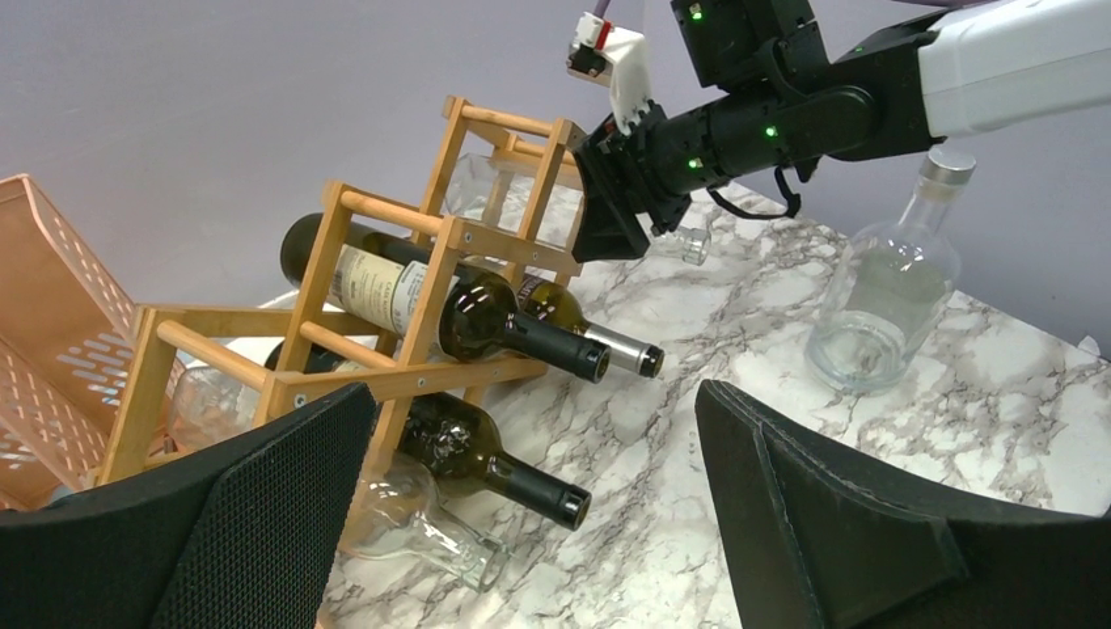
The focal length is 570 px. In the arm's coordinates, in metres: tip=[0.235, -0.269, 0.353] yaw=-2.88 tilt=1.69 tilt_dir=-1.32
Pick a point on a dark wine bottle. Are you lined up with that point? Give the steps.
Dark wine bottle: pixel (450, 438)
Going straight down, the gripper lands: below the image
Offset right in the image ~ -0.081 m
Offset up in the image ~ 0.148 m
Image right, in the arm's axes = (cos(yaw), sin(yaw)) = (cos(-2.88), sin(-2.88)) = (-0.966, -0.259)
Image up, in the arm's axes = (-sin(yaw), cos(yaw)) = (0.259, -0.966)
Move = offset right * image right + offset up * image up = -0.081 * (-0.966, -0.259) + 0.148 * (0.259, -0.966) = (0.117, -0.122) m
Goal = tip + move = (0.235, -0.269) + (0.117, -0.122) = (0.352, -0.391) m
Length of the move = sqrt(0.117**2 + (-0.122)**2) = 0.169 m
Lined up (within 0.02 m)? 0.169 >= 0.02, so no
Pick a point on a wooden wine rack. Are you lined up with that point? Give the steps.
Wooden wine rack: pixel (182, 328)
Going straight down, the gripper lands: below the image
Offset right in the image ~ -0.215 m
Offset up in the image ~ 0.143 m
Image right, in the arm's axes = (cos(yaw), sin(yaw)) = (cos(-2.88), sin(-2.88)) = (-0.966, -0.259)
Image up, in the arm's axes = (-sin(yaw), cos(yaw)) = (0.259, -0.966)
Move = offset right * image right + offset up * image up = -0.215 * (-0.966, -0.259) + 0.143 * (0.259, -0.966) = (0.245, -0.082) m
Goal = tip + move = (0.235, -0.269) + (0.245, -0.082) = (0.480, -0.351) m
Length of the move = sqrt(0.245**2 + (-0.082)**2) = 0.258 m
Lined up (within 0.02 m)? 0.258 >= 0.02, so no
